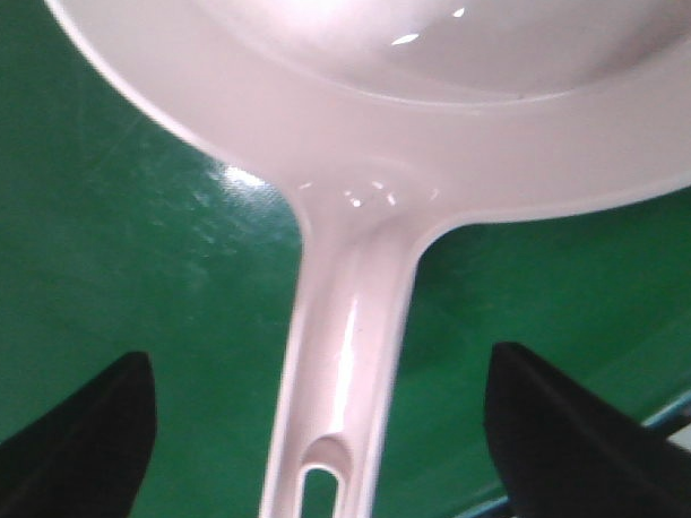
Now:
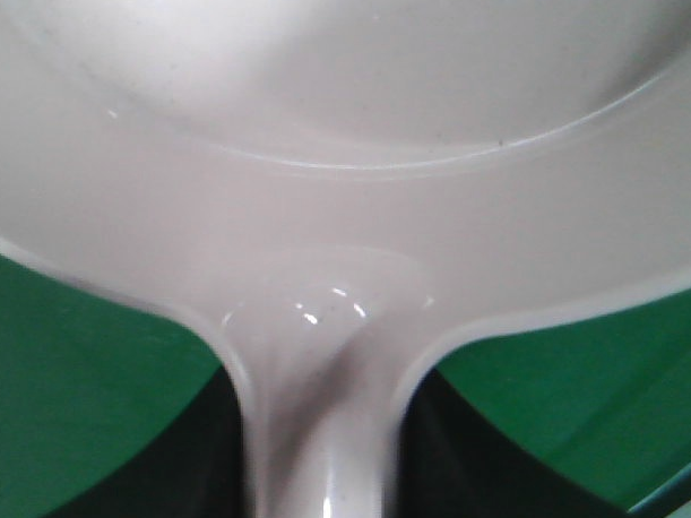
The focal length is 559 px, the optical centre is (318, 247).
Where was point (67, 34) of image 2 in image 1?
out of view
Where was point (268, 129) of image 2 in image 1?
out of view
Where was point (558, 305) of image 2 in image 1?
[571, 172]
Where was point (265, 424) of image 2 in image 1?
on the gripper
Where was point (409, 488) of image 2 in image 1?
on the gripper
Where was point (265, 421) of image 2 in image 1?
on the gripper
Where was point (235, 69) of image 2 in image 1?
out of view
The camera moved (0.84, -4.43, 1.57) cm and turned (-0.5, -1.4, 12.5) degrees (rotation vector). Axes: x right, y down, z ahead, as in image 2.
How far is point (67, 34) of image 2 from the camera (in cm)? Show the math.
Match in image 1: out of view, so can't triangulate
Estimated depth: about 11.6 cm
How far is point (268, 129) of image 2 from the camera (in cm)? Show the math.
Match in image 1: out of view, so can't triangulate
Estimated depth: about 12.6 cm
